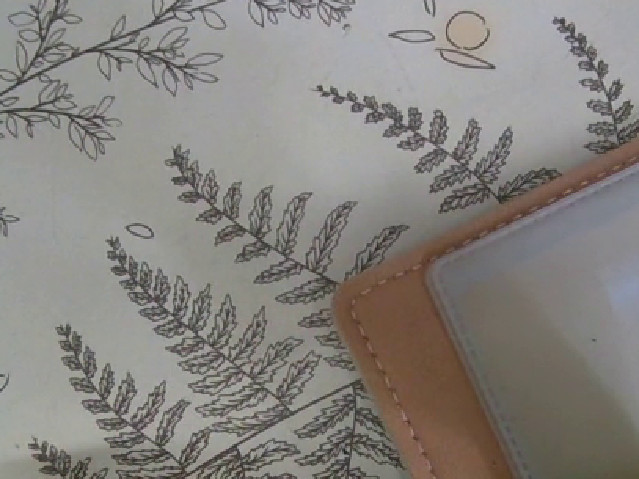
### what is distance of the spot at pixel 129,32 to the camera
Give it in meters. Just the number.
0.118

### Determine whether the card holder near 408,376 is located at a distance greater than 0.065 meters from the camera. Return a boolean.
true

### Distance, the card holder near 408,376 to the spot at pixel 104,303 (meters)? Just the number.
0.056

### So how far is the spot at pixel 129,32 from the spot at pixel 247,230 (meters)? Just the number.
0.043

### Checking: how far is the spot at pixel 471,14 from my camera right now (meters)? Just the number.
0.109

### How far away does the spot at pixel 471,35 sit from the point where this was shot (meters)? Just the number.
0.108

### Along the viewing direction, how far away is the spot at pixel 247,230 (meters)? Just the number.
0.110

